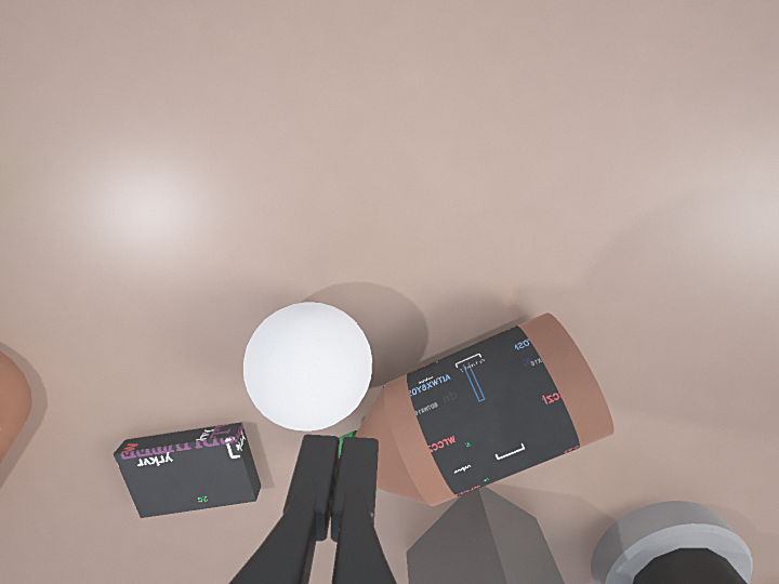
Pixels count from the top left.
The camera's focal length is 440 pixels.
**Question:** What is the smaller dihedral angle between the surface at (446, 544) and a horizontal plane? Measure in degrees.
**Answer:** 90

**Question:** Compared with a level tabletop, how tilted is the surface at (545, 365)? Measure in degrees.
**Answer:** 49

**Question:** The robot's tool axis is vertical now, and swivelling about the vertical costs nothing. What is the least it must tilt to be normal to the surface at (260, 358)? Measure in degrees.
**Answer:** 49

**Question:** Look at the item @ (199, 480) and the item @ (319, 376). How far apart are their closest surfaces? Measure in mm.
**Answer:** 39

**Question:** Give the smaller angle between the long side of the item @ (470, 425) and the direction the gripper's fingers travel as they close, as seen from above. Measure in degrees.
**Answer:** 29

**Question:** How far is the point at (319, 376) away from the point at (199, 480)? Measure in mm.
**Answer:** 119

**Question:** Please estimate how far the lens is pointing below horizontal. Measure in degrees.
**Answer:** 71

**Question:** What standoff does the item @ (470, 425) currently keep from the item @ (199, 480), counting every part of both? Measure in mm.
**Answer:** 51

